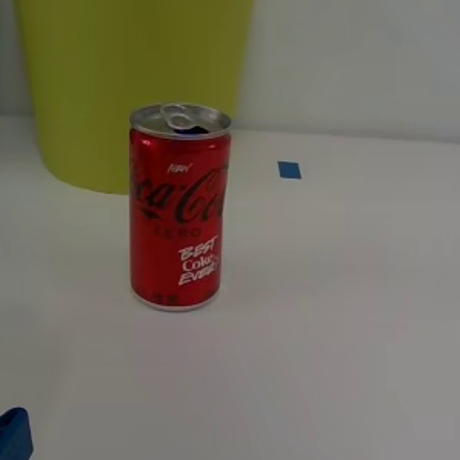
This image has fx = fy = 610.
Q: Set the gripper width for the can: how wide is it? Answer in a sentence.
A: The breadth of the can is about 2 in.
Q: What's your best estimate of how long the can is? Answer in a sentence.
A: From one end to the other, the can is roughly 4 in.
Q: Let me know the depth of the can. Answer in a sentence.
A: From the look of it, the can is 12 in from the camera.
